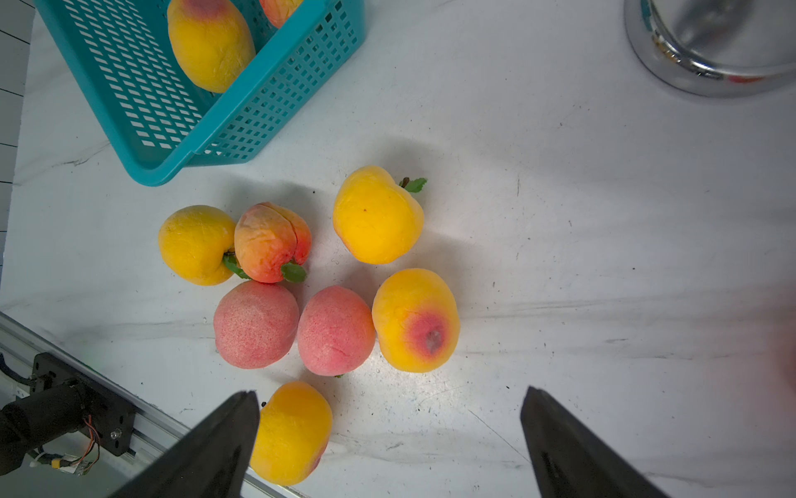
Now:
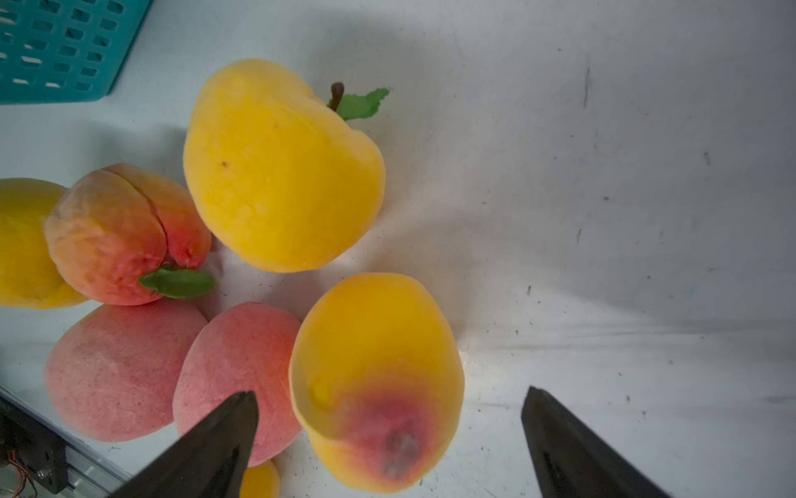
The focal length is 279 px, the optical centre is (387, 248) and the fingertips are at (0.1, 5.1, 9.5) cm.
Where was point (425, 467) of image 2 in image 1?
[443, 353]
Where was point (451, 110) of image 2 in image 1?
[455, 191]
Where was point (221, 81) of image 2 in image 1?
[363, 176]
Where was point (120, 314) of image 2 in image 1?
[260, 287]
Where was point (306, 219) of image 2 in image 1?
[394, 236]
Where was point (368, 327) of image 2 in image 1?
[419, 286]
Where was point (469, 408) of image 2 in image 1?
[461, 354]
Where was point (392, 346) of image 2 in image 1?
[430, 294]
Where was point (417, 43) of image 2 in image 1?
[440, 158]
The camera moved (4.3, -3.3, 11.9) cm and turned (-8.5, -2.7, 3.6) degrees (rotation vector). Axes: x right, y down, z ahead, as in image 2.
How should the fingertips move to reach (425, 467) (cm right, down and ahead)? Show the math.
Same point in image 1: (443, 353)
Lens distortion: small
With the camera's turn undone = (443, 353) rotated by (8.5, 2.7, -3.6) degrees = (459, 305)
Disparity in y = 305 - 467 = -162 px
Pixels from centre = 305 - 248 = 57 px
Depth = (focal length * move down - pixels from centre * move ahead) / disparity = (279 * (-3.3) - 57 * 11.9) / (-162) = (-920.7 - 678.3) / (-162) = -1599 / (-162) = 9.9 cm
Right of the camera ≈ 1.3 cm
Down from the camera ≈ 7.2 cm
Offset = (right, down, depth) - fingertips = (1.3, 7.2, 9.9) - (0.1, 5.1, 9.5) = (1.2, 2.1, 0.4) cm
Between the fingers? no
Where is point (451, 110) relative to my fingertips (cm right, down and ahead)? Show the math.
Same point in image 1: (455, 191)
Lens distortion: small
With the camera's turn undone = (455, 191) rotated by (8.5, 2.7, -3.6) degrees = (467, 140)
Disparity in y = 140 - 110 = 30 px
Pixels from centre = 140 - 248 = -108 px
Depth = (focal length * move down - pixels from centre * move ahead) / disparity = (279 * (-3.3) - (-108) * 11.9) / 30 = (-920.7 - (-1285.2)) / 30 = 364.5 / 30 = 12.2 cm
Right of the camera ≈ 2.8 cm
Down from the camera ≈ -5.7 cm
Offset = (right, down, depth) - fingertips = (2.8, -5.7, 12.2) - (0.1, 5.1, 9.5) = (2.7, -10.8, 2.7) cm
Between the fingers? no
